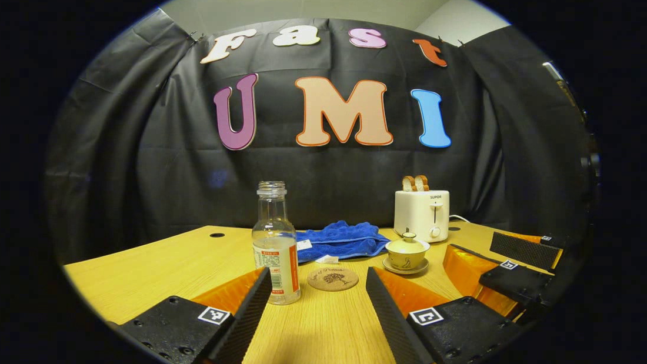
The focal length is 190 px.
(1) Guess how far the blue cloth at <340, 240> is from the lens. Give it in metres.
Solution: 0.420 m.
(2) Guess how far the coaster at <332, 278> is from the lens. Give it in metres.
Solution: 0.299 m.
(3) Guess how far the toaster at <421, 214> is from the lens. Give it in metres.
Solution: 0.438 m.
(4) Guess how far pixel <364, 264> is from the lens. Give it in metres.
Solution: 0.361 m.
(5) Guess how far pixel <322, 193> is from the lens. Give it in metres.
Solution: 0.653 m.
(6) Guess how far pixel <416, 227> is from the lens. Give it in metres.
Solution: 0.444 m.
